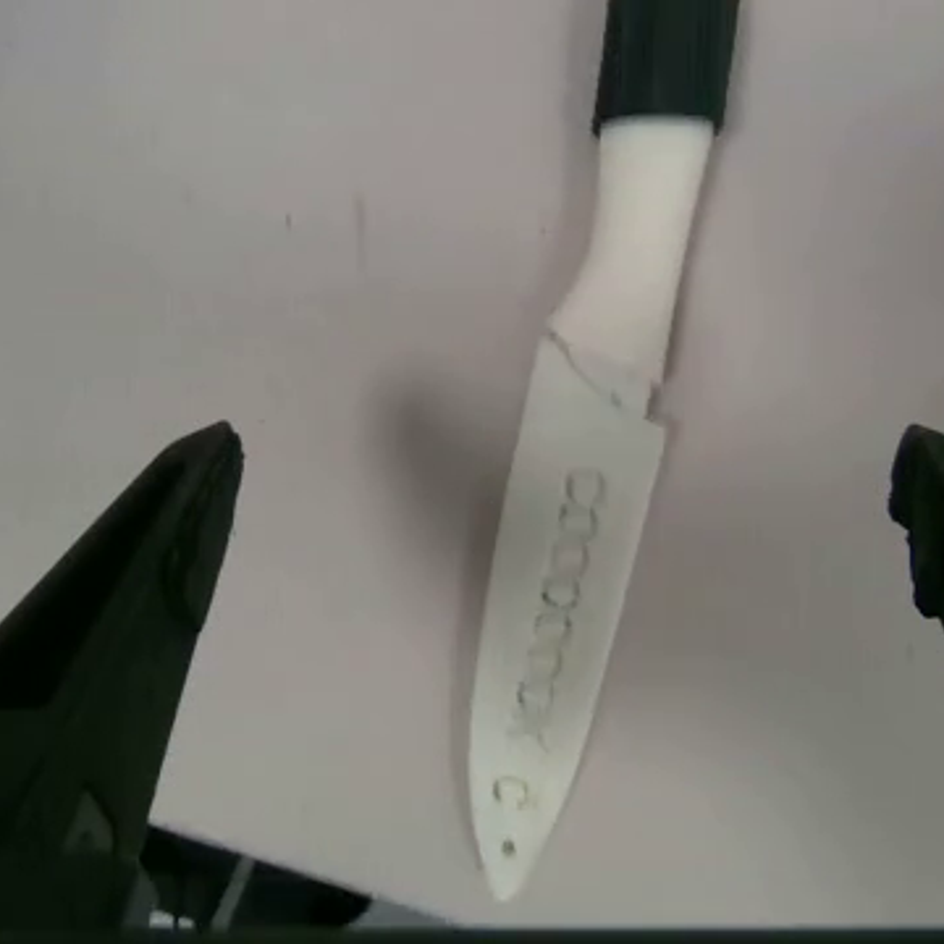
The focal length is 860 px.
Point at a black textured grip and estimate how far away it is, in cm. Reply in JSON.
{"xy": [664, 69], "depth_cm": 15.2}
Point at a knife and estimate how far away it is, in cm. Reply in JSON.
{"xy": [588, 441], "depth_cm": 16.6}
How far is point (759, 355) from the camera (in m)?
0.17
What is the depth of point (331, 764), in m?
0.18
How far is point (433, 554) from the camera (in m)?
0.18
